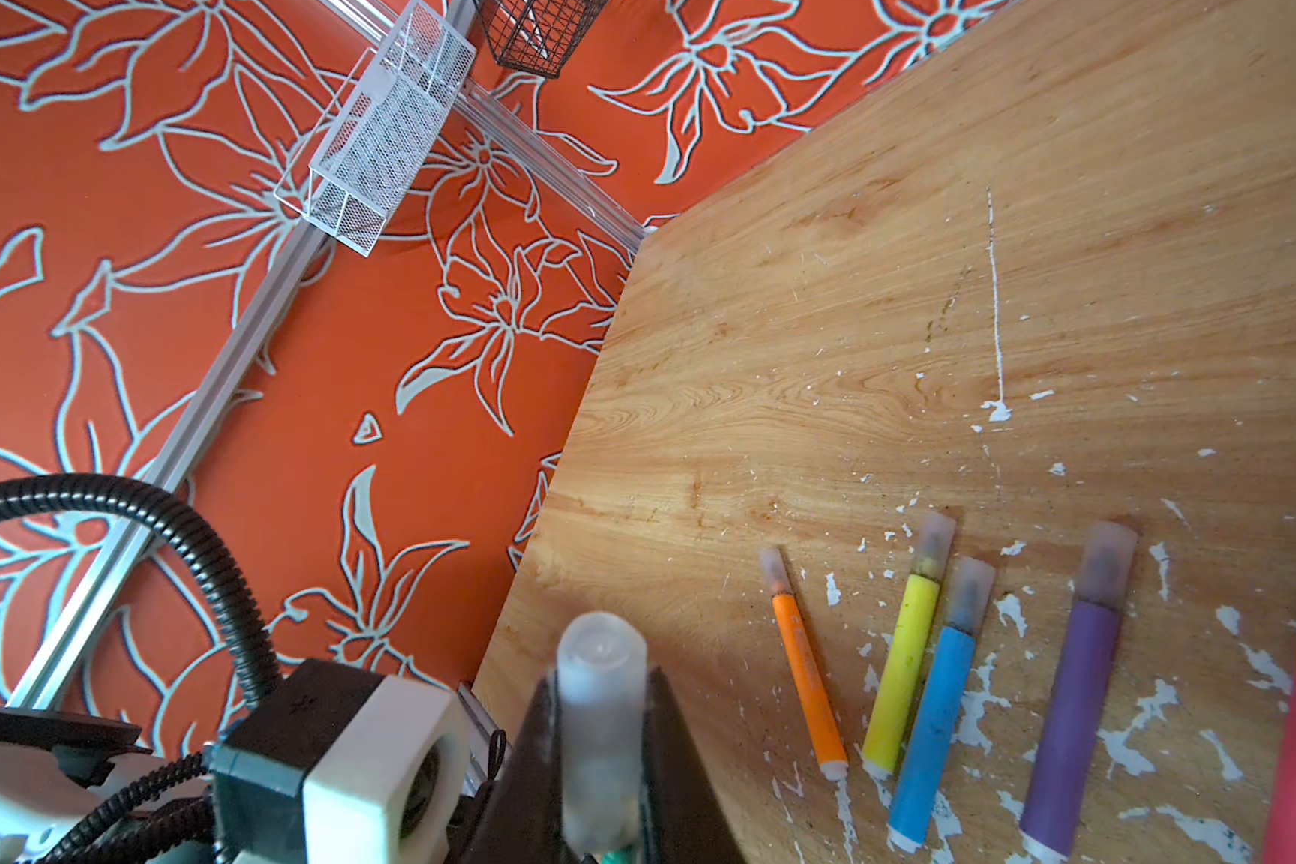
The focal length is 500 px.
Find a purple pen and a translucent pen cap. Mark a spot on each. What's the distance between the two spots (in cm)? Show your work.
Purple pen: at (1092, 637), depth: about 21.3 cm
Translucent pen cap: at (1111, 544), depth: about 22.1 cm
Difference in the image plane: about 3.9 cm
Depth difference = 22.1 - 21.3 = 0.8 cm
Total distance = sqrt(difference in the image plane^2 + depth difference^2) = sqrt(3.9^2 + 0.8^2) = 4.0 cm
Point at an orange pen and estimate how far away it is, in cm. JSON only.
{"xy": [826, 740], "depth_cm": 28.2}
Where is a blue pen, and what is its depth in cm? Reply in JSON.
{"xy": [972, 581], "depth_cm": 25.7}
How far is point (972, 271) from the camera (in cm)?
34.5
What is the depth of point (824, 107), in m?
0.591
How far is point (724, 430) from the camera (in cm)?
48.4
